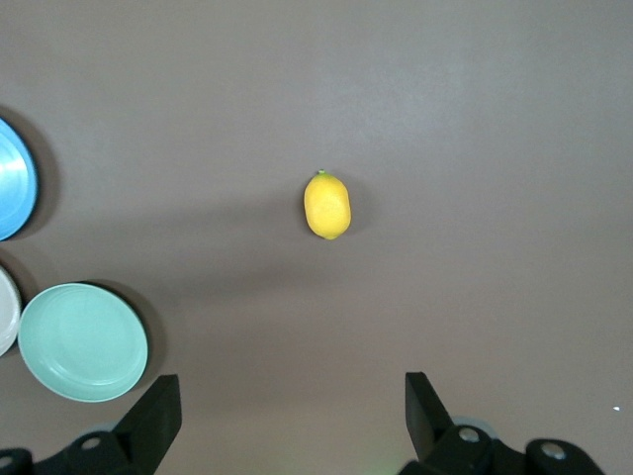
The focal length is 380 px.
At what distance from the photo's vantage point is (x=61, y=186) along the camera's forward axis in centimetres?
55.0

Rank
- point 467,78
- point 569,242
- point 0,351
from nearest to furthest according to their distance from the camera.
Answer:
1. point 467,78
2. point 569,242
3. point 0,351

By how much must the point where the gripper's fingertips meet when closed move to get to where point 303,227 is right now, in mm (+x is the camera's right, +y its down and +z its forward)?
(-12, -77, 389)

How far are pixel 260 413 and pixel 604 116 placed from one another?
66.6 centimetres

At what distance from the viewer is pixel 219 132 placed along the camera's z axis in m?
0.525

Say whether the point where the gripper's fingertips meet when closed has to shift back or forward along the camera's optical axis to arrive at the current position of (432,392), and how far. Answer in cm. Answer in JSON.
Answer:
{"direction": "back", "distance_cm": 3.3}

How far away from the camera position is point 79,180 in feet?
1.794

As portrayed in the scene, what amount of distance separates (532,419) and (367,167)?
0.487m

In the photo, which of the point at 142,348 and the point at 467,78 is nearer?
the point at 467,78

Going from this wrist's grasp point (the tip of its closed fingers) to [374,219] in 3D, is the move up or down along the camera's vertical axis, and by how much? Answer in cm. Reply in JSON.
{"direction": "up", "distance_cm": 8.8}

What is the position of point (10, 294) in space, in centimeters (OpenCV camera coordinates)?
(-46.5, 8.3, 57.1)

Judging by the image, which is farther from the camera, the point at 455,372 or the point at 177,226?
the point at 455,372

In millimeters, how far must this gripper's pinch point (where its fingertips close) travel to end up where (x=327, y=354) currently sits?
453

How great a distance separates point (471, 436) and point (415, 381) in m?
0.036

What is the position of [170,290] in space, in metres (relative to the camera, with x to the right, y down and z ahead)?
(-0.227, 0.078, 0.583)

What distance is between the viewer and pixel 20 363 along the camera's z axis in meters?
0.618

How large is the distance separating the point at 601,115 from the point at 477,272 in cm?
26.3

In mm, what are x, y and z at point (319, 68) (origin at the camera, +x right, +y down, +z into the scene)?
(1, -224, 501)

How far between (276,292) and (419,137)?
303 millimetres

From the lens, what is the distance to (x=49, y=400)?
634 millimetres

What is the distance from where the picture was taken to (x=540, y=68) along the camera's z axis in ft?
1.611

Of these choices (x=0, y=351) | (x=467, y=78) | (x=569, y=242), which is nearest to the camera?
(x=467, y=78)

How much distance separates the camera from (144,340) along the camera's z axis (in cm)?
58.5

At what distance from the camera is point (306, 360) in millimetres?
603

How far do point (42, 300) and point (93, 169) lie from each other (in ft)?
0.707

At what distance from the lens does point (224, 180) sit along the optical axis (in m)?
0.541

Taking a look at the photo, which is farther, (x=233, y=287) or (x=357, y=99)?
(x=233, y=287)
